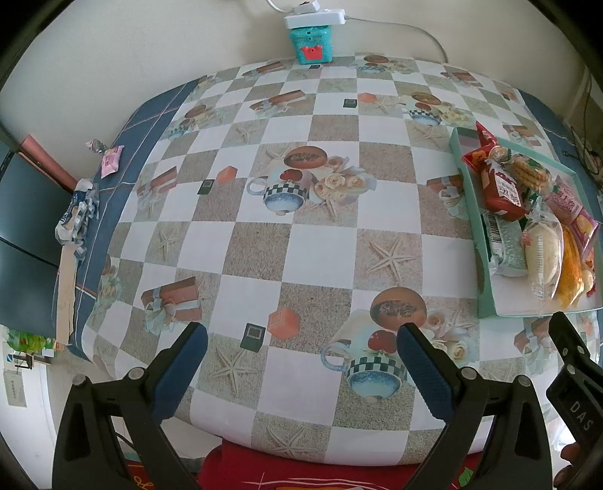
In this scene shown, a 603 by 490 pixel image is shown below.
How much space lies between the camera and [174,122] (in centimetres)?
36.9

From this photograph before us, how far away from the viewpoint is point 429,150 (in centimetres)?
23.4

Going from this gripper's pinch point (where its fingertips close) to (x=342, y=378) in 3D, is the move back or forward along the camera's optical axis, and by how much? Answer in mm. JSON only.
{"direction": "forward", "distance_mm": 43}

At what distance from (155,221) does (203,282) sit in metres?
0.137

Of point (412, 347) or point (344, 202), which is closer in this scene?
point (412, 347)

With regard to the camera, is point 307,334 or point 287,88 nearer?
point 307,334

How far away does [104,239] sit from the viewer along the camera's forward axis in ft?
0.983

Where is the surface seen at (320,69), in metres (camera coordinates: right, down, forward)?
(0.038, -0.370, 0.339)

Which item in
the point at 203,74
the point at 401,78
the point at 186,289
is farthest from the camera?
the point at 203,74

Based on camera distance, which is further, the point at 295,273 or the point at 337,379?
the point at 295,273

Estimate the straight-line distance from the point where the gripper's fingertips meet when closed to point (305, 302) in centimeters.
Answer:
7.5

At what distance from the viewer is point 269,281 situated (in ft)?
0.715

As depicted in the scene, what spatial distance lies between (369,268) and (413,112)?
0.826ft

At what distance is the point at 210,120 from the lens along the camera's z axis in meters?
0.336

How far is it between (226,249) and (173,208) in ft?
0.391

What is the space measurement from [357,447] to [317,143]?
0.331 meters

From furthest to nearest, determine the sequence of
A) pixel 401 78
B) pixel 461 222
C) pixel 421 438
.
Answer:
pixel 401 78 > pixel 461 222 > pixel 421 438

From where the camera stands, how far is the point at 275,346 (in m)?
0.194

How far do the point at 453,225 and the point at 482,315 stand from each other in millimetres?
96

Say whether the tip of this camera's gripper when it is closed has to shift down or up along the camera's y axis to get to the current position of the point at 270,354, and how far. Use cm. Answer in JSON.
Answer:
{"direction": "down", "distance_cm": 5.1}

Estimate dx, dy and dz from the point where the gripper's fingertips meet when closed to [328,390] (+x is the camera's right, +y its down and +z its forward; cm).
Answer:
(2.4, 7.7, 4.1)

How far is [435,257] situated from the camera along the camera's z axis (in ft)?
0.639

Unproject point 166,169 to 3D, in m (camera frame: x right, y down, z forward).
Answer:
(-0.222, -0.148, 0.315)

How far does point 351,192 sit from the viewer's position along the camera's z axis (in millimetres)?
233

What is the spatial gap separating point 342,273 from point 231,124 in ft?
0.974

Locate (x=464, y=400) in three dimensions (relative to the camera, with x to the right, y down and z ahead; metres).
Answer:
(0.052, 0.045, 0.049)

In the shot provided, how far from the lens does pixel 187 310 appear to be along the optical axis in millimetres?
223
